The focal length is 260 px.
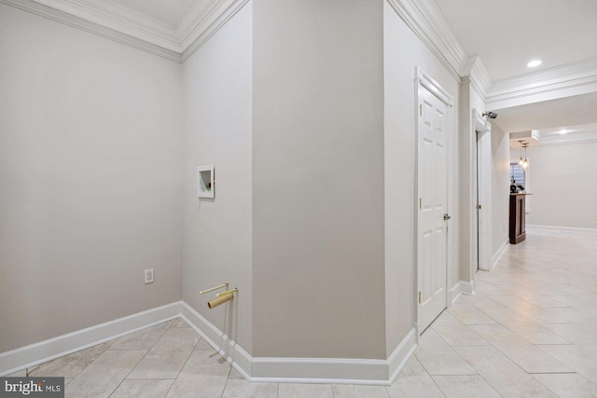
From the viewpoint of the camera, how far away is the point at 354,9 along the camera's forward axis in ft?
5.32

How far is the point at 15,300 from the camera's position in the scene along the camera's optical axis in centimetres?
182

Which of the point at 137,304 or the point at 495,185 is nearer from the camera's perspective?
the point at 137,304

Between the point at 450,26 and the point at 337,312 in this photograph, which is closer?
the point at 337,312

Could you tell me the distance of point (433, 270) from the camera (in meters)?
2.42

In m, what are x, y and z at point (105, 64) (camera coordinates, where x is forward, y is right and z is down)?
(2.17, -1.60, -1.12)

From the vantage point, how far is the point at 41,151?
75.2 inches

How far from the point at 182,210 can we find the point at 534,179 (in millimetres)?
9954

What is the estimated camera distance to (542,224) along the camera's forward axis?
7914mm

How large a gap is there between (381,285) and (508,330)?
1.57 metres

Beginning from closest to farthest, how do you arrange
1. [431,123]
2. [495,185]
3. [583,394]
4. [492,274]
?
[583,394] → [431,123] → [492,274] → [495,185]

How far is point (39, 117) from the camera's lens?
190 centimetres

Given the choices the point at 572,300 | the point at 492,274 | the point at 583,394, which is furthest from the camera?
the point at 492,274

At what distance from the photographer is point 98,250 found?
2.16 metres

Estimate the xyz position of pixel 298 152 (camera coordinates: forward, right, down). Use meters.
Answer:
(1.66, 0.00, -0.30)

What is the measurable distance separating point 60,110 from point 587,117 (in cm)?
689

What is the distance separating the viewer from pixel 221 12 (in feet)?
6.42

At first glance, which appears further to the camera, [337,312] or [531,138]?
[531,138]

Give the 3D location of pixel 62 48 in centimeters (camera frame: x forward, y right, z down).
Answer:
(198, -179, -114)

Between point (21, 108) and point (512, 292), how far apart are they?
501 cm

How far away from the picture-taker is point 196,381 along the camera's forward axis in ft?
5.48

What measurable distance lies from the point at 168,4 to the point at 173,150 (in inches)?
47.5

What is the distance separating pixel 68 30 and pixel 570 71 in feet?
17.2
